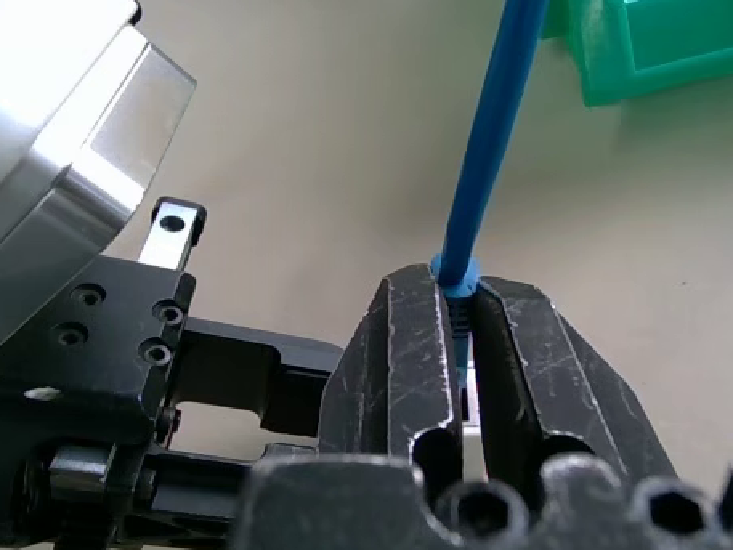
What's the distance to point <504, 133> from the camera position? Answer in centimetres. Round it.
~8 centimeters

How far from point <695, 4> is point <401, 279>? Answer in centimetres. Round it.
~14 centimeters

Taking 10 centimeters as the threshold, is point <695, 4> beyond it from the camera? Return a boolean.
true

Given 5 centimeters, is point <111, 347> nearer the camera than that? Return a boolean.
false

